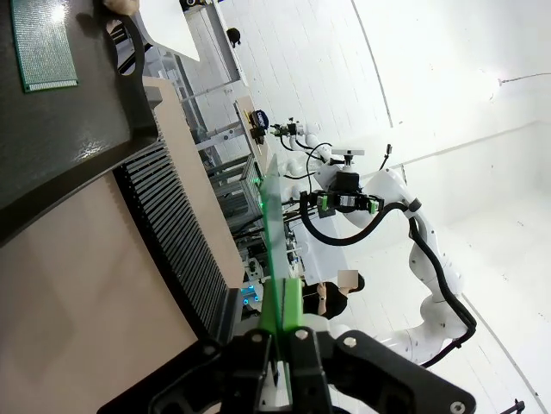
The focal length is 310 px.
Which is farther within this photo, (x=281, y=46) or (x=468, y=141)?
(x=468, y=141)

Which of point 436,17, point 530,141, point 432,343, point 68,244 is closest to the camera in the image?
point 68,244

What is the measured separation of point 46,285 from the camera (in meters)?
0.22

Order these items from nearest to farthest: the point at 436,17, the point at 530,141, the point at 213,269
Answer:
the point at 213,269
the point at 436,17
the point at 530,141

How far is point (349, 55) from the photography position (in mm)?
3620

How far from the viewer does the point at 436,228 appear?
449.1 centimetres

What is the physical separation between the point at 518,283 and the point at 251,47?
4.54 meters

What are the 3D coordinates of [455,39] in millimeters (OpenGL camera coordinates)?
(2525, 2420, -3405)

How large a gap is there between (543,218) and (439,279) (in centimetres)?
482.4

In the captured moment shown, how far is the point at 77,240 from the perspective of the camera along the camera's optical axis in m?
0.29

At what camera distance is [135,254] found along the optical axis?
1.307 ft

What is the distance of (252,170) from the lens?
99.54 inches

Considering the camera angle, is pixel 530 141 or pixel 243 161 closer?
pixel 243 161

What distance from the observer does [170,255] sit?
1.502 ft

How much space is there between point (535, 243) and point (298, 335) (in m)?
4.98

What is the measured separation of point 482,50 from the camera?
3416 mm

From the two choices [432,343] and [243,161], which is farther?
[243,161]

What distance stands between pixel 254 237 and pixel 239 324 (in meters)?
1.87

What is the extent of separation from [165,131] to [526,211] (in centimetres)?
546.1

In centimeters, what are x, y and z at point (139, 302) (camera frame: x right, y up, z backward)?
(-17.8, -11.8, -36.8)

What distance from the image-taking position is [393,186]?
0.81 m

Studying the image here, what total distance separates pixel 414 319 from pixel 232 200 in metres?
2.66

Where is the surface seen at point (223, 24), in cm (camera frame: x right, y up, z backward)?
(-50.9, 181.7, -263.9)
